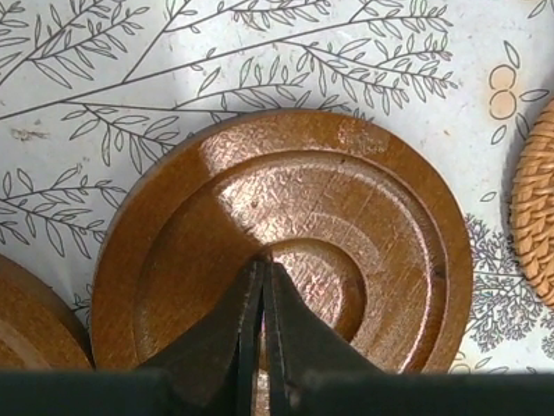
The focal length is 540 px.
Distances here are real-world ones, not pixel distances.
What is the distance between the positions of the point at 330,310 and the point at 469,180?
0.059 m

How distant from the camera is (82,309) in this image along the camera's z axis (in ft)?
0.474

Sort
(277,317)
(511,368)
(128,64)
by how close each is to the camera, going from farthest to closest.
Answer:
1. (511,368)
2. (128,64)
3. (277,317)

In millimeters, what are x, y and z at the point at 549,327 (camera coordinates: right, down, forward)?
(94, 42, 188)

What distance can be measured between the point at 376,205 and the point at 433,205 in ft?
0.055

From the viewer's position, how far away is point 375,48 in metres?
0.149

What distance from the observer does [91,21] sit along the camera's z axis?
5.10 inches

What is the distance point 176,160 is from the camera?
0.430 feet

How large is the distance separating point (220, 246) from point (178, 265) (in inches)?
0.46

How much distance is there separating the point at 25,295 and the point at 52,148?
0.120ft

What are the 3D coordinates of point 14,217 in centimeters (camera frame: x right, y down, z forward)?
(-6.6, 0.2, 13.5)

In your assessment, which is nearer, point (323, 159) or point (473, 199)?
point (323, 159)

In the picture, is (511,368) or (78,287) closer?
(78,287)

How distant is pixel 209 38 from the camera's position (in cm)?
13.7

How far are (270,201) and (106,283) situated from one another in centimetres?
4.6

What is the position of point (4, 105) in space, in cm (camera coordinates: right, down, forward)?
(-6.5, -2.5, 12.9)

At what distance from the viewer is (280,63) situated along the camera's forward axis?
0.471ft

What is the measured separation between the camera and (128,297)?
13.8 centimetres

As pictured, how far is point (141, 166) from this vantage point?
14.0 cm

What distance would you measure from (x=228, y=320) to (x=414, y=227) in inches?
2.85

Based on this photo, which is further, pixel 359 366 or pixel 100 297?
pixel 100 297

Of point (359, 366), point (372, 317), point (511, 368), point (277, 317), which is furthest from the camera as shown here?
point (511, 368)

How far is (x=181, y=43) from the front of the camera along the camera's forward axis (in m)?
0.136
